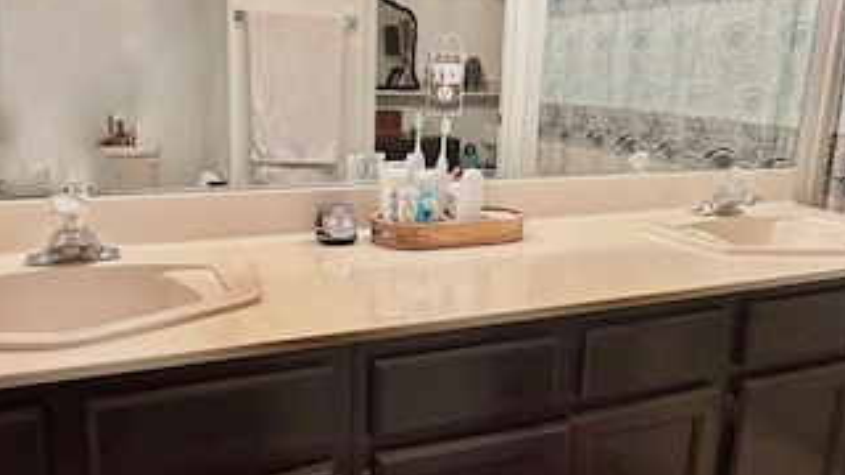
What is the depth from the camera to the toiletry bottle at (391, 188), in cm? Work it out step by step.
Edge pixels: (392, 161), (392, 222)
True size across the line of sight ≈ 13.9 cm
Size in the image = 222 − 161 = 61 px
Focal length ≈ 680 px
Distance = focal length × true size / size in the image = 680 × 13.9 / 61 = 155.0 cm
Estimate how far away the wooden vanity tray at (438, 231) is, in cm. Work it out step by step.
Edge pixels: (371, 237), (525, 224)
True size across the line of sight ≈ 35.0 cm
Size in the image = √((525 − 371)² + (237 − 224)²) = 155 px
Distance = focal length × true size / size in the image = 680 × 35.0 / 155 = 153.5 cm
